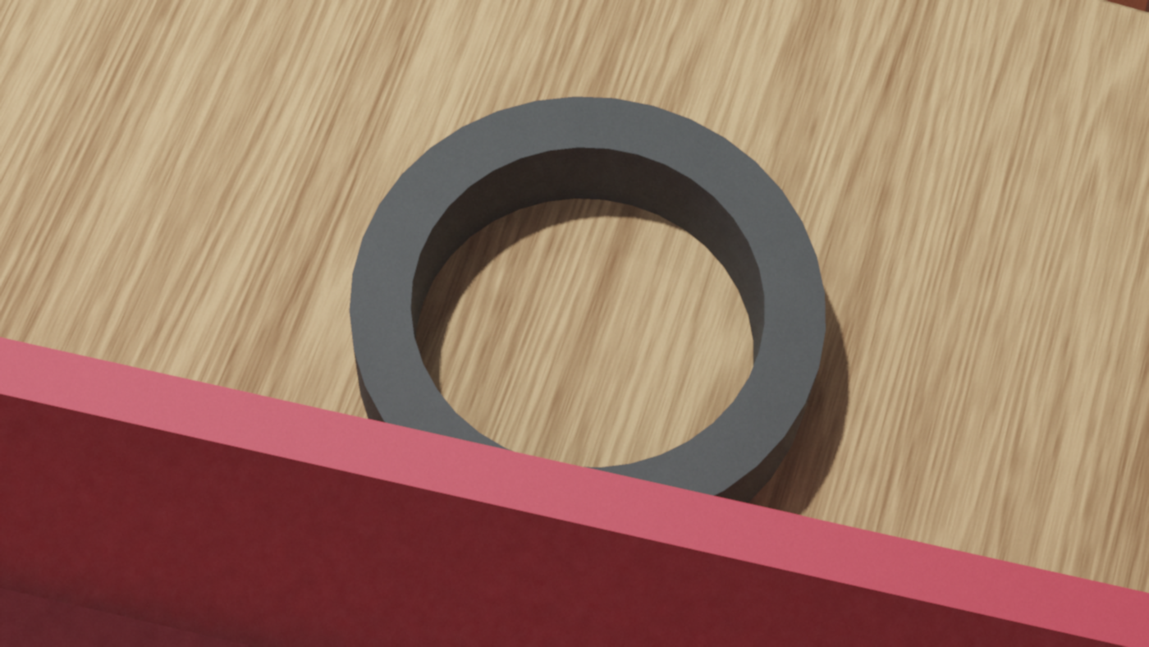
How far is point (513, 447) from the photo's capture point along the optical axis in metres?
0.49

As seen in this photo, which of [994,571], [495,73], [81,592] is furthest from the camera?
[495,73]

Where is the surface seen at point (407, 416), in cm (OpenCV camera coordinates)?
(-3.5, 1.9, 46.3)

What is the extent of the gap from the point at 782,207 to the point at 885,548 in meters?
0.15

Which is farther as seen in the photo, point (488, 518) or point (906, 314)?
point (906, 314)

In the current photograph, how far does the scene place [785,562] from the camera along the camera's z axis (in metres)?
0.35

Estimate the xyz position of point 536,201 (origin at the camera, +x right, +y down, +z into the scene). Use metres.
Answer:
(-0.009, -0.028, 0.511)

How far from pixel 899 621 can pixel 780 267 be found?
0.14 metres

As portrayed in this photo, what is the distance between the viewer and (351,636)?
439 mm

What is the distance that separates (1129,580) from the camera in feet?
1.57

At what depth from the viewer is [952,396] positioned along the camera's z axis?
1.625 ft

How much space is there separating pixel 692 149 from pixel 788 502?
81 mm

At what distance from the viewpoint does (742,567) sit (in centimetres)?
35.3

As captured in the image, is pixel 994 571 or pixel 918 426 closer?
pixel 994 571

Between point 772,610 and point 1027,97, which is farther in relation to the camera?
point 1027,97

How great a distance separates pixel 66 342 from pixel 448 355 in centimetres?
8.5

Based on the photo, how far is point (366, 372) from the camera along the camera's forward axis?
46.7 cm

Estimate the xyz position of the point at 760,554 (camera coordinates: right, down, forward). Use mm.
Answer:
(29, 36, 351)

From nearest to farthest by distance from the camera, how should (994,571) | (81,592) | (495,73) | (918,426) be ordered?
1. (994,571)
2. (81,592)
3. (918,426)
4. (495,73)

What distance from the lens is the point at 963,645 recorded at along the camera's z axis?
0.36 meters

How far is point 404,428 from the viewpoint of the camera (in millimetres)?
358

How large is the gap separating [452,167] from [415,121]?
36 mm

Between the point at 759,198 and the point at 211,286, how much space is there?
12.5 cm
